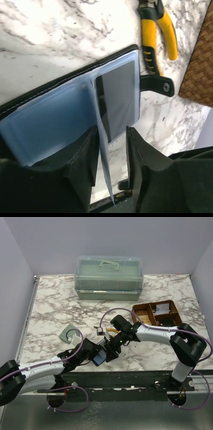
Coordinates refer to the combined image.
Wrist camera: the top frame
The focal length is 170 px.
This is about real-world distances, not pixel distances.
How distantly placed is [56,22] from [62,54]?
2.2 centimetres

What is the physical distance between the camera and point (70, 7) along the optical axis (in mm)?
122

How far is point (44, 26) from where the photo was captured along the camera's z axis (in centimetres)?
11.4

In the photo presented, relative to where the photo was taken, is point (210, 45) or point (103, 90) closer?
point (103, 90)

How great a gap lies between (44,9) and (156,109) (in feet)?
0.713

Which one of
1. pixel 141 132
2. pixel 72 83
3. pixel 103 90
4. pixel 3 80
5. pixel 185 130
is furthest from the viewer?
pixel 185 130

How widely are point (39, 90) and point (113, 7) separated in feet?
0.308

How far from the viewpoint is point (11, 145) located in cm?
11.6

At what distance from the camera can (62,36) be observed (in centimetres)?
12.5

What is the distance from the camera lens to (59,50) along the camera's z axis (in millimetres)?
127

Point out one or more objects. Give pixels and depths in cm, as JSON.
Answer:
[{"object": "open card holder", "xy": [43, 120], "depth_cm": 12.9}]

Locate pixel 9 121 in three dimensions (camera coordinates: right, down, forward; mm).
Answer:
(-59, 9, 110)

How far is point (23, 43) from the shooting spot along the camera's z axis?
0.109 metres

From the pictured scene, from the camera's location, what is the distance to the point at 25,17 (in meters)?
0.105

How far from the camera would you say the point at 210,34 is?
0.293 metres

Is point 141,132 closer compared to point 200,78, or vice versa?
point 141,132

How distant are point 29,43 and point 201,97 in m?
0.295

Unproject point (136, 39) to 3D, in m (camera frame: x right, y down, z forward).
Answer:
(0.033, -0.072, 0.185)
